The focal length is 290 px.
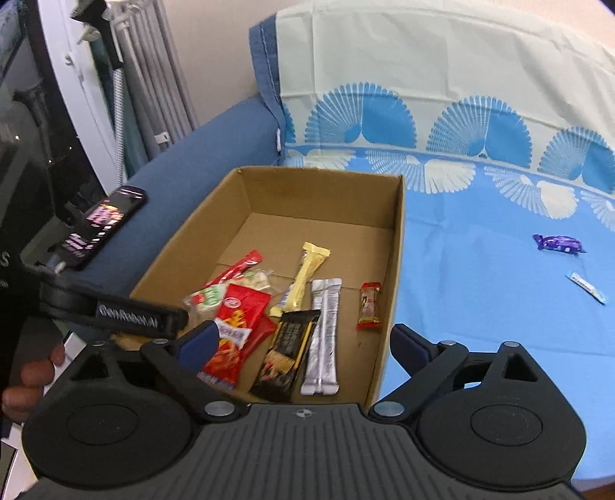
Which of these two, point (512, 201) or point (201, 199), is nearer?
point (201, 199)

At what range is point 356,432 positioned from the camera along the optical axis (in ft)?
0.163

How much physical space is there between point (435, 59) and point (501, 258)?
17.50 inches

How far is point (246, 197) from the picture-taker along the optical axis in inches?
19.96

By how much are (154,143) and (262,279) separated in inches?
28.06

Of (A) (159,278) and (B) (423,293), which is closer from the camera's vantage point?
(A) (159,278)

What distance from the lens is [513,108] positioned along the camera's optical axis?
18.14 inches

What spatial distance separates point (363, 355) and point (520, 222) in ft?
1.417

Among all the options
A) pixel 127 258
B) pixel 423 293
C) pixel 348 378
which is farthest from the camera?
pixel 423 293

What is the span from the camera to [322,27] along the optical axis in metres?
0.515

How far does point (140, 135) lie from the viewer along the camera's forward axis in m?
0.759

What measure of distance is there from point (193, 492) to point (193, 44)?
1159 millimetres

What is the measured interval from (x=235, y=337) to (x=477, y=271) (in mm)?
375

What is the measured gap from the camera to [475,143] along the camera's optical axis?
0.549 meters

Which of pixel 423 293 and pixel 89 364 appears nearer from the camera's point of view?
pixel 89 364

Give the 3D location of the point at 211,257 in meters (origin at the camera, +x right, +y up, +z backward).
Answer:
(-0.147, 0.000, -0.440)

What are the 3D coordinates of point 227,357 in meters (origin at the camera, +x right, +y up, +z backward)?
(-0.091, -0.117, -0.316)

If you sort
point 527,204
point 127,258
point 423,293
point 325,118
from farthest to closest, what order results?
point 325,118
point 527,204
point 423,293
point 127,258

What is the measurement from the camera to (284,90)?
62.9 cm

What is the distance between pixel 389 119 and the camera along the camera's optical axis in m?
0.594

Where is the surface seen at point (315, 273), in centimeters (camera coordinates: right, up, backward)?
(1.6, -2.3, -41.8)

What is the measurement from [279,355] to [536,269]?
443 millimetres

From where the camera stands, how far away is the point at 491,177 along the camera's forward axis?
0.550 meters
